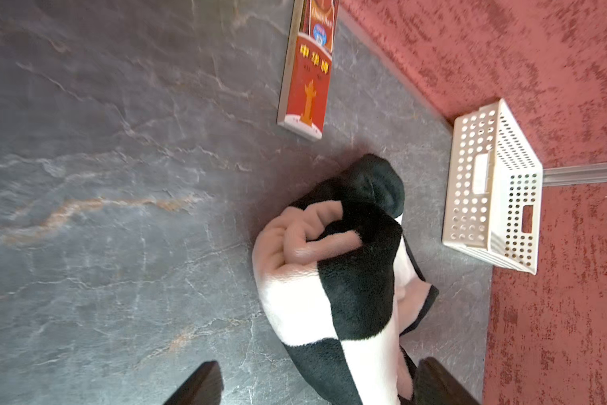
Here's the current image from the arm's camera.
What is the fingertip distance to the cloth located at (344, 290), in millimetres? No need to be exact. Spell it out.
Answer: eighty-eight millimetres
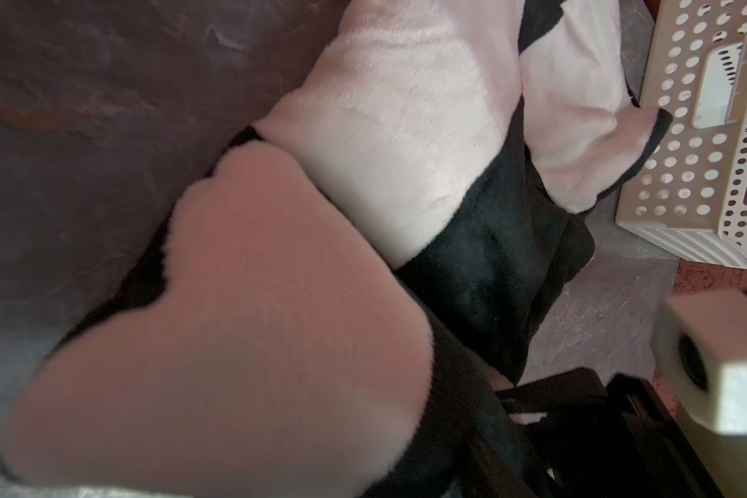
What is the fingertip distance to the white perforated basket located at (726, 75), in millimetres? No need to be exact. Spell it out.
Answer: four hundred thirty-six millimetres
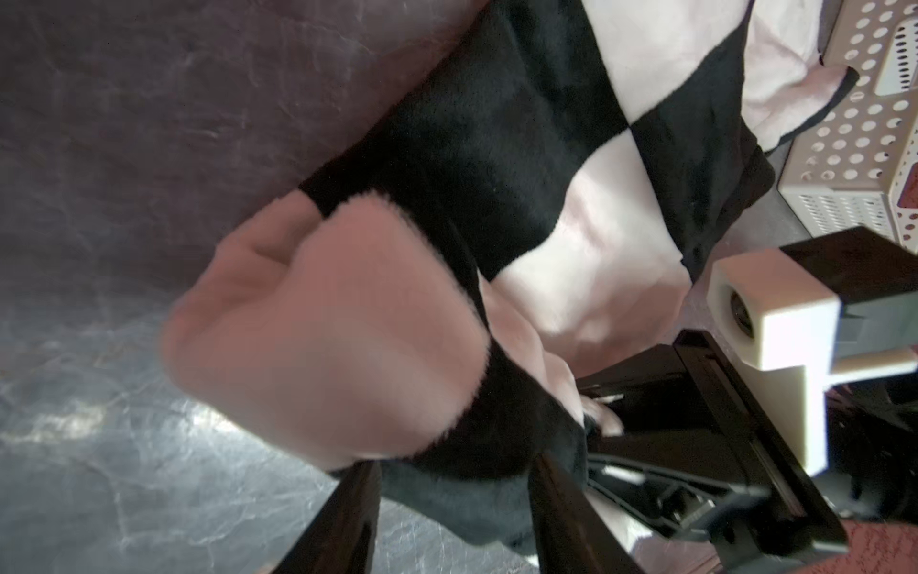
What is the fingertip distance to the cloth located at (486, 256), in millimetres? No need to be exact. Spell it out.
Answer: ninety-two millimetres
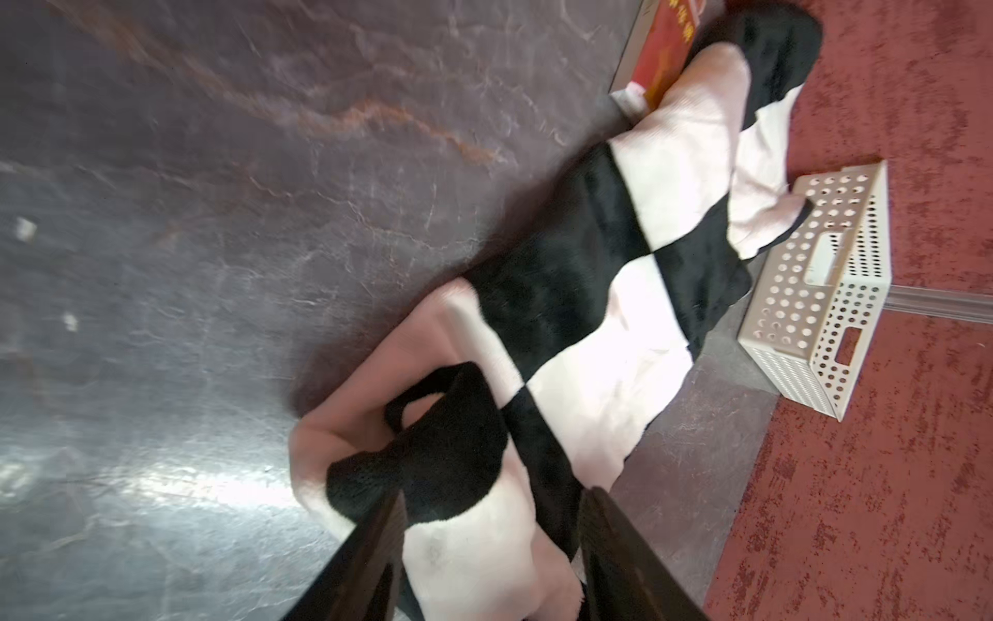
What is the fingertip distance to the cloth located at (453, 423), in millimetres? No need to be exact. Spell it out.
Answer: fifty-four millimetres
